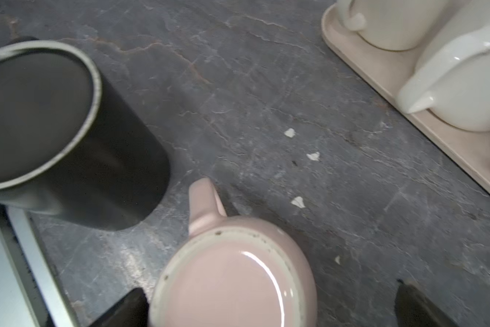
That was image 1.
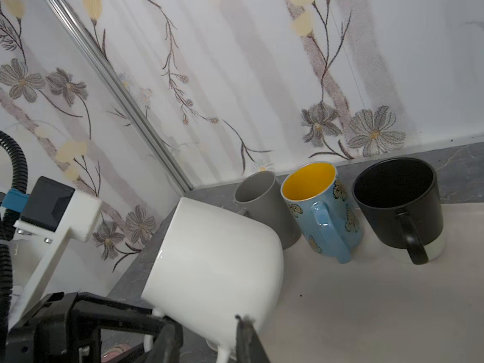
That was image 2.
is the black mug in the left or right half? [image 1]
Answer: left
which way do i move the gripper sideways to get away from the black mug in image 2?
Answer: left
